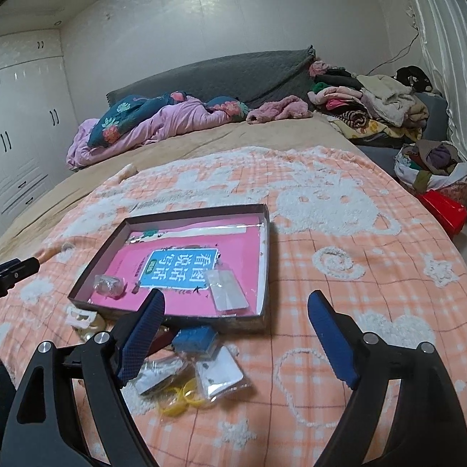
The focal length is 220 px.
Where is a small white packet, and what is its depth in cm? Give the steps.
Location: (229, 297)
Opposite edges: (211, 294), (239, 283)
Apparent span = sqrt((239 - 211)**2 + (294 - 283)**2) = 30 px
Real span ~ 3.9 cm
Distance from the camera = focal length * real span / apparent span = 220 * 3.9 / 30 = 28.6 cm
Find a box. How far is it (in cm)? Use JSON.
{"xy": [231, 235], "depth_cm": 38.5}
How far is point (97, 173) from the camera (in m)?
1.092
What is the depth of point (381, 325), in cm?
20.3
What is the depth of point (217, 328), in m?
0.230
